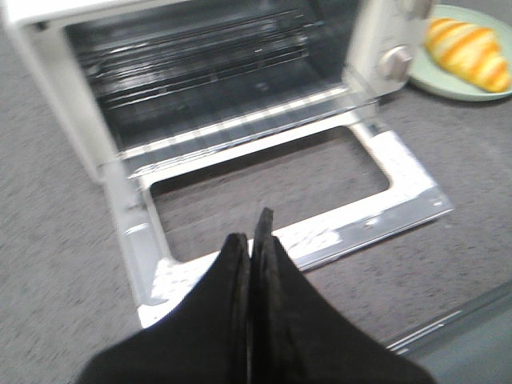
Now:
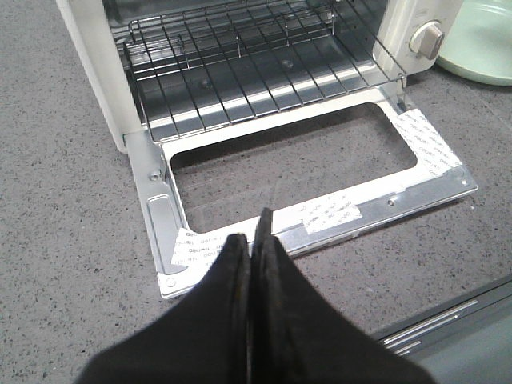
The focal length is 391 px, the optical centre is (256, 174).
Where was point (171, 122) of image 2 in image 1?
[148, 150]
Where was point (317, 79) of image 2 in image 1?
[291, 103]
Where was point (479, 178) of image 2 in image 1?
[453, 197]
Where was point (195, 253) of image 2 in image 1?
[176, 284]
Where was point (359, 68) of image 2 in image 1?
[332, 91]
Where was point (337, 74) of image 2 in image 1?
[310, 97]
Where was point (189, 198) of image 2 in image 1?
[170, 224]
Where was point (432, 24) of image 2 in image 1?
[400, 49]
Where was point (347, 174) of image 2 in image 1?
[326, 196]
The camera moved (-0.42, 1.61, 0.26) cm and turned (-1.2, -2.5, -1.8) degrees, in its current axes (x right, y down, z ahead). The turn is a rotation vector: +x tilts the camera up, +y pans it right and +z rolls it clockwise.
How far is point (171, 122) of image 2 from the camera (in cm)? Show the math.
Same point in image 1: (148, 150)
Lens distortion: small
With the camera's turn undone = (148, 150) rotated by (1.2, 2.5, 1.8) degrees = (167, 139)
Disparity in y = 139 - 122 = 17 px
Pixels from centre = 139 - 174 = -35 px
Depth = (focal length * move down - pixels from centre * move ahead) / disparity = (391 * 1.61 - (-35) * 0.26) / 17 = (629.51 - (-9.1)) / 17 = 638.61 / 17 = 37.6 cm
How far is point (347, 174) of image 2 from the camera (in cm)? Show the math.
Same point in image 1: (326, 196)
Lens distortion: small
With the camera's turn undone = (326, 196) rotated by (1.2, 2.5, 1.8) degrees = (343, 190)
Disparity in y = 190 - 174 = 16 px
Pixels from centre = 190 - 174 = 16 px
Depth = (focal length * move down - pixels from centre * move ahead) / disparity = (391 * 1.61 - 16 * 0.26) / 16 = (629.51 - 4.16) / 16 = 625.35 / 16 = 39.1 cm
